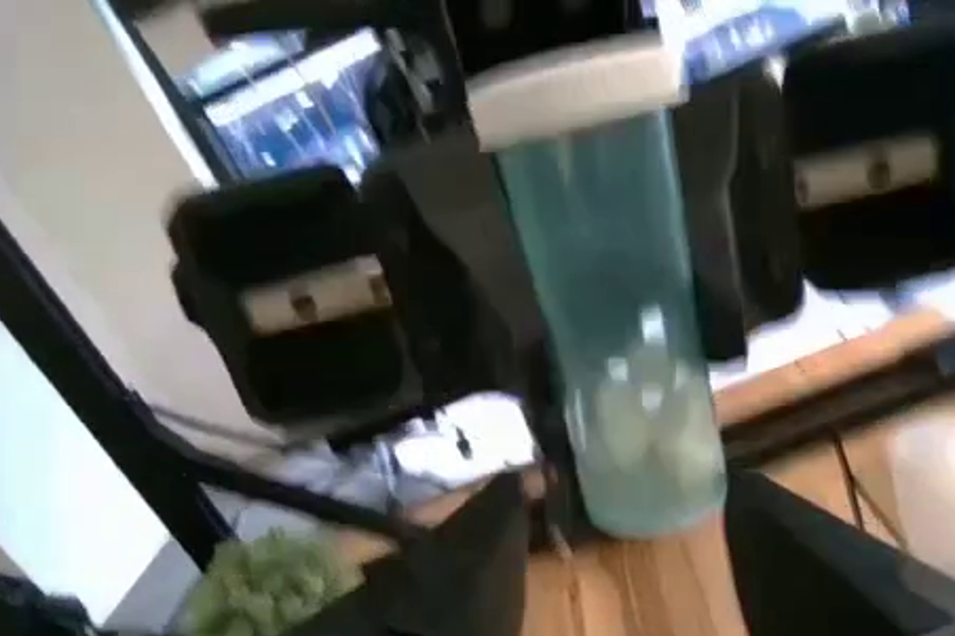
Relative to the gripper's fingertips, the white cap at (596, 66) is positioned 7 mm to the left, 62 mm up and 2 mm back.
